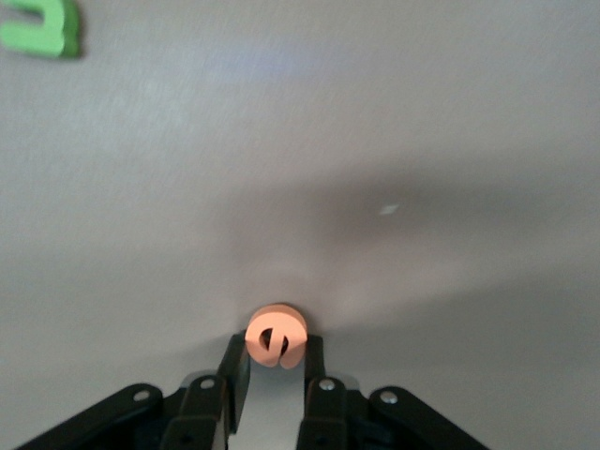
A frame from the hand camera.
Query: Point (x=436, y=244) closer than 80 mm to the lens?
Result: no
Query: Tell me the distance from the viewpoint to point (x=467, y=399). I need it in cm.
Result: 16.3 cm
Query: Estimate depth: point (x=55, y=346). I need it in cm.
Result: 16.9 cm
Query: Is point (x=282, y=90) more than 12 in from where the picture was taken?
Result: no
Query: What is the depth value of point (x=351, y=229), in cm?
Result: 15.0 cm
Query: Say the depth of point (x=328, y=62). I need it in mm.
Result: 137 mm
